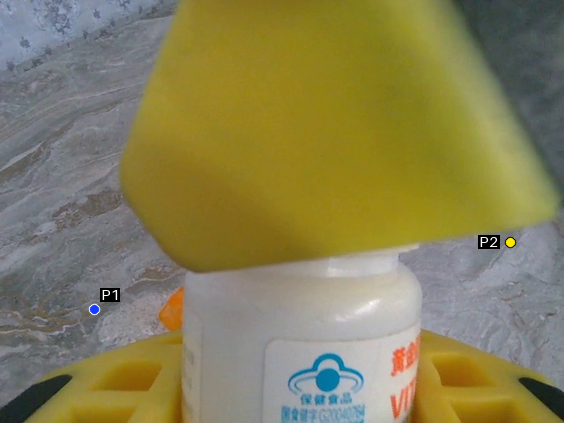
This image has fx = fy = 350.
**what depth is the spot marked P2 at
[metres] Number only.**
0.409

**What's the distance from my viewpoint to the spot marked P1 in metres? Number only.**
0.271

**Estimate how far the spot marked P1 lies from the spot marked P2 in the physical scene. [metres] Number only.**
0.444

